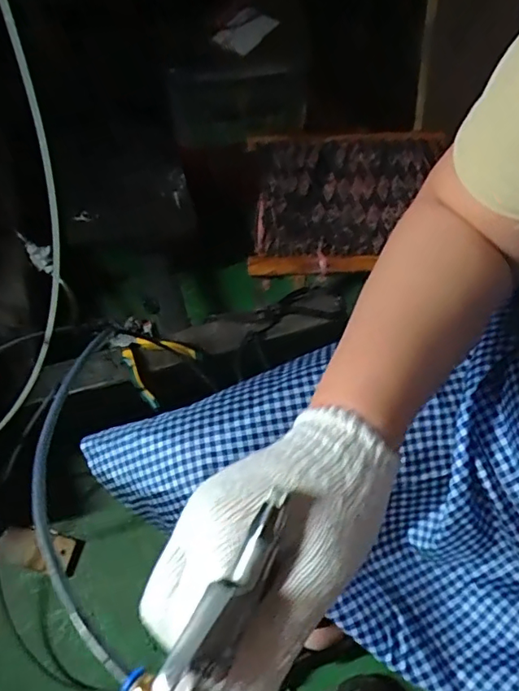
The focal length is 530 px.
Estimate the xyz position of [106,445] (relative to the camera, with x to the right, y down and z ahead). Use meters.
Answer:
(-0.145, 0.096, 0.506)

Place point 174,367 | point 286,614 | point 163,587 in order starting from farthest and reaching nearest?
point 174,367 → point 163,587 → point 286,614

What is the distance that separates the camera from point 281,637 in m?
0.202

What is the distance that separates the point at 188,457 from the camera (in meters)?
0.454

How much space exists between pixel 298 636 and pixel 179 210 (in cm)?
97.5

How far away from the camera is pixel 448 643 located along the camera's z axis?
449 mm

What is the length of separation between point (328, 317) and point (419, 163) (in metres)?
0.282

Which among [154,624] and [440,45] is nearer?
[154,624]

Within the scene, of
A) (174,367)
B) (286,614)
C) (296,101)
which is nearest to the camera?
(286,614)

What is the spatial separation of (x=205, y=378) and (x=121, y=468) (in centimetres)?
33.5

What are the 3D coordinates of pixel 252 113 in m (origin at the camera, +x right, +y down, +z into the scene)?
(-0.013, -0.427, 0.977)

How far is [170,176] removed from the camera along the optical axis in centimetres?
100.9

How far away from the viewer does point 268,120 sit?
1.034 m

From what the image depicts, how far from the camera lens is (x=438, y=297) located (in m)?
0.324

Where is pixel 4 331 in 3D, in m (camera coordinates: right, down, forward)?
(-0.365, -0.020, 0.761)

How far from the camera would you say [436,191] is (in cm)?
37.1

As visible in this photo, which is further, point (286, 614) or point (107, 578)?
point (107, 578)

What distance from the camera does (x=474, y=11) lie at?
0.872 metres

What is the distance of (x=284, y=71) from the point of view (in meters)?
0.954

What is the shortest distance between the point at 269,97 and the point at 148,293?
49.3 centimetres

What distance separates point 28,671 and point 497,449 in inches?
30.18

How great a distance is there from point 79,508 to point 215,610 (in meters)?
0.802
